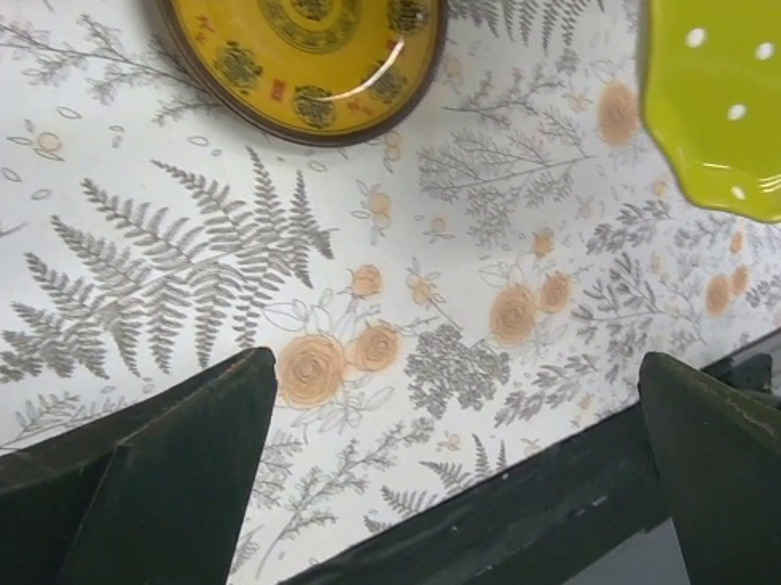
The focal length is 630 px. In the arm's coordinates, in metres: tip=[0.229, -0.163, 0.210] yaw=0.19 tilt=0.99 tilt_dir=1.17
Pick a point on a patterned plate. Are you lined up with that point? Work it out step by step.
Patterned plate: at (303, 5)
Where the gripper would land if lowered straight down: (200, 290)
Offset right in the image ≈ 0.050 m
Offset up in the image ≈ 0.138 m
Image right, in the arm's axes = (cos(yaw), sin(yaw)) = (cos(0.19), sin(0.19)) = (0.982, 0.189)
Image up, in the arm's axes = (-sin(yaw), cos(yaw)) = (-0.189, 0.982)
Move = offset right * image right + offset up * image up = 0.050 * (0.982, 0.189) + 0.138 * (-0.189, 0.982) = (0.023, 0.145) m
New position = tip + move = (0.229, -0.163) + (0.023, 0.145) = (0.252, -0.018) m
Length of the move = sqrt(0.023^2 + 0.145^2) = 0.147 m
Lined up (within 0.02 m)? 0.147 >= 0.02, so no
